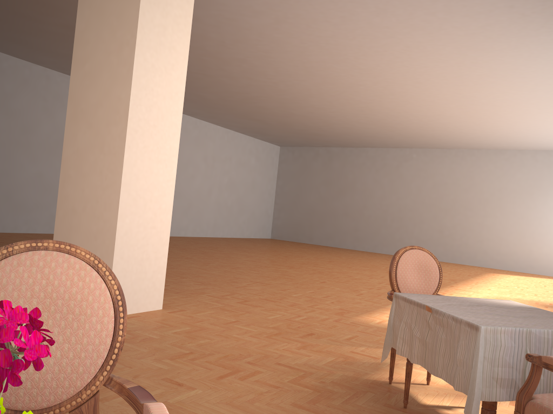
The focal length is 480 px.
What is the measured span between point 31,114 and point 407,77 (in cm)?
857

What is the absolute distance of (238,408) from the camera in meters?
2.55

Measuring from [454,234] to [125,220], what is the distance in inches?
573

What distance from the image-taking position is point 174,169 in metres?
4.71

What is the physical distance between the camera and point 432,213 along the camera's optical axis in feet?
56.2

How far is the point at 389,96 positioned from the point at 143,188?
7933 millimetres

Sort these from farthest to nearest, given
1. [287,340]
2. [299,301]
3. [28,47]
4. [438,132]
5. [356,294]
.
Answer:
1. [438,132]
2. [28,47]
3. [356,294]
4. [299,301]
5. [287,340]

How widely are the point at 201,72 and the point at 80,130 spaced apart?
21.1ft

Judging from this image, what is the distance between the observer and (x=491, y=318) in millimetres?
2179

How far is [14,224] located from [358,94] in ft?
28.1

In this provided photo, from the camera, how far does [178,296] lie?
5503mm

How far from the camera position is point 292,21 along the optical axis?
7.29 metres

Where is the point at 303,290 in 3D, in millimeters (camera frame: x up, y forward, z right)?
(-1122, 6878, 392)

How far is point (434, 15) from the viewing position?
6.59 metres

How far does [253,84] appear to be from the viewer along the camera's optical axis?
1112 centimetres

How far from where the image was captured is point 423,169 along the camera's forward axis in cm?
1738

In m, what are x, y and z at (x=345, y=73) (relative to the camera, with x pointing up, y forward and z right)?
(2.79, 9.53, 1.37)

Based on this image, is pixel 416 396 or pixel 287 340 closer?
pixel 416 396

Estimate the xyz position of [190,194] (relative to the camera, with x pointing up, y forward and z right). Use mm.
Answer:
(607, 16170, -2890)

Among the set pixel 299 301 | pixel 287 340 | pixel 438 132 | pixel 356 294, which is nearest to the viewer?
pixel 287 340

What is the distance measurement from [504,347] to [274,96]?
1070 centimetres

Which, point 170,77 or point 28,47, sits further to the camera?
point 28,47

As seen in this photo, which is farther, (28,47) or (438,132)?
(438,132)
